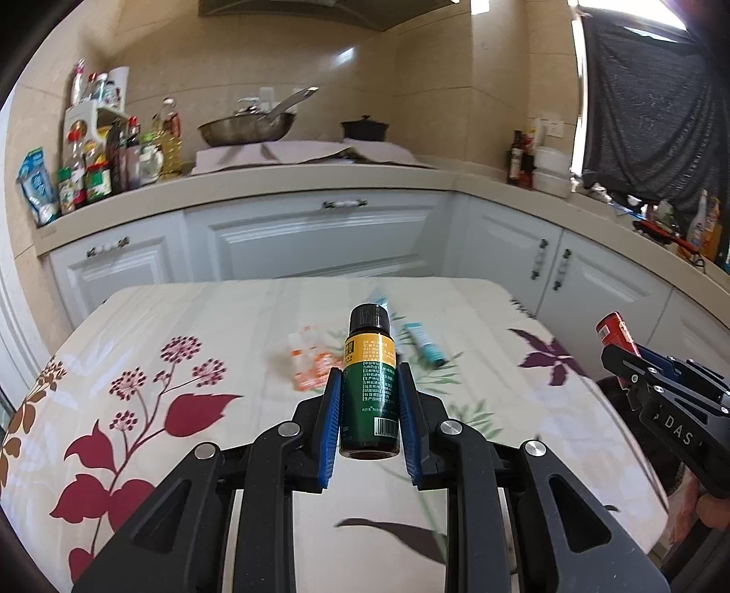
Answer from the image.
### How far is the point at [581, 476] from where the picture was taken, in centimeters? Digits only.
16.1

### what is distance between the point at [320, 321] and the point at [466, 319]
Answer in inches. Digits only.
7.9

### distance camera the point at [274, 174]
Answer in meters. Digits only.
0.544

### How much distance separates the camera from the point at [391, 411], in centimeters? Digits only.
9.8

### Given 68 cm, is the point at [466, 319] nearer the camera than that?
yes

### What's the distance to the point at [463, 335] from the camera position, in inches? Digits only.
13.7

